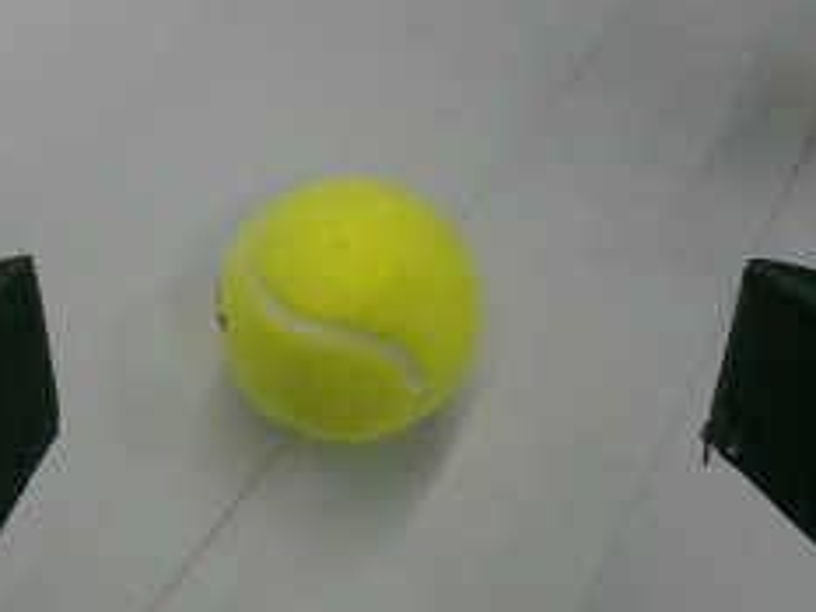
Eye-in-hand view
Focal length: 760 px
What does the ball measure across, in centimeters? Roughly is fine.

6

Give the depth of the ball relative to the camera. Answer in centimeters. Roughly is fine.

17

